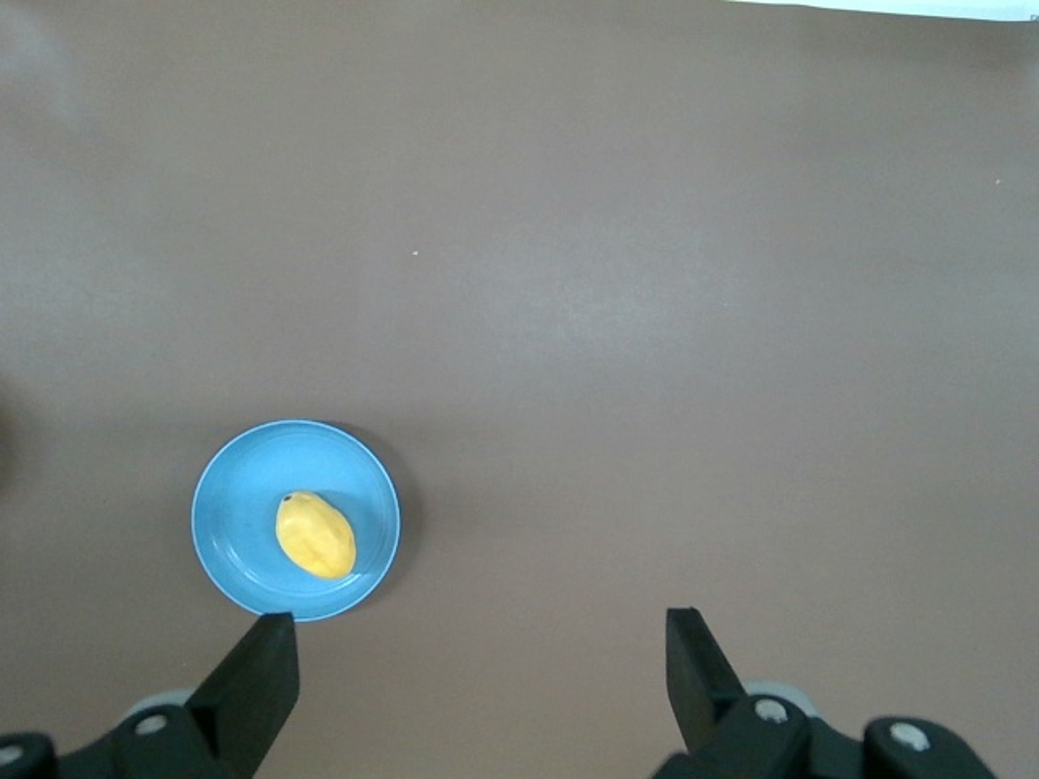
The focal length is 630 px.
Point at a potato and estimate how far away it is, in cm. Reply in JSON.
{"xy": [317, 534], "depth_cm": 57.1}
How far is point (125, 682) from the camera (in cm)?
62.7
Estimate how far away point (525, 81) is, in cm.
59.8
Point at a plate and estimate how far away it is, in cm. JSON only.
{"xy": [226, 486], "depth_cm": 60.7}
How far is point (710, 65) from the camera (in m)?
0.61
